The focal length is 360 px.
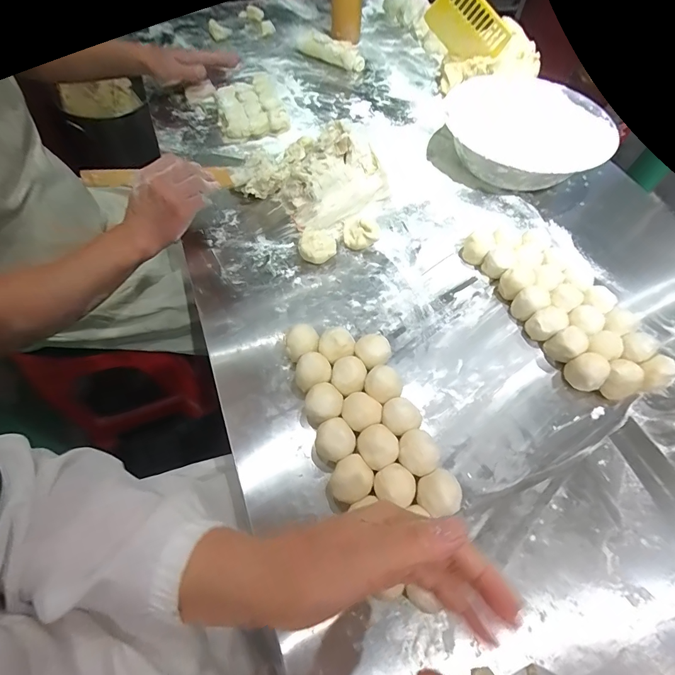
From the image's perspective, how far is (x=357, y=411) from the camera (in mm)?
397

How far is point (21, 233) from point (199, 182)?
29.9 centimetres

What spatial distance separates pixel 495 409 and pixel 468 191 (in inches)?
15.68

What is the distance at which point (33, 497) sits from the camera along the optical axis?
254 mm

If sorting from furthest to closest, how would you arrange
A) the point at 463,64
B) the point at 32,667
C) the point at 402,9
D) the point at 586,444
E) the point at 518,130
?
the point at 402,9 > the point at 463,64 > the point at 518,130 > the point at 586,444 > the point at 32,667

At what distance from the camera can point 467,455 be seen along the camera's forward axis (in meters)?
0.415

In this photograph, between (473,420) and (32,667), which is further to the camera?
(473,420)

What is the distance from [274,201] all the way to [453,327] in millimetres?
362

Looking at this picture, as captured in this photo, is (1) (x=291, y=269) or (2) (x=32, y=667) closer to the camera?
(2) (x=32, y=667)

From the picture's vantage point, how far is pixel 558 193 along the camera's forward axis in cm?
65.5

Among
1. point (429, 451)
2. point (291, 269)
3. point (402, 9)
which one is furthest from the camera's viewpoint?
point (402, 9)

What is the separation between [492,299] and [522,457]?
223 mm

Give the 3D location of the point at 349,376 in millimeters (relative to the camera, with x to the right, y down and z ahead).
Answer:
(14, 43, 406)

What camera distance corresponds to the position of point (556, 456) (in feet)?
1.373

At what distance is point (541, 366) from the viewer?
1.568ft

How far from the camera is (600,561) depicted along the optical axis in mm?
370

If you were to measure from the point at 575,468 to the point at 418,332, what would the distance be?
23.9 cm

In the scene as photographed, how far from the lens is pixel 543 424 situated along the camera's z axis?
1.435ft

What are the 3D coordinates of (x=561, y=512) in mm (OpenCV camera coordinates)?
(241, 188, 391)

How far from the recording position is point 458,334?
0.497 m

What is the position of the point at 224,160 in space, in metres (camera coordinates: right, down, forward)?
(-0.217, -0.340, 0.697)

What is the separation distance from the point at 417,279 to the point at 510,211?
0.234m

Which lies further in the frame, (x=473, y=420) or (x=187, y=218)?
(x=187, y=218)
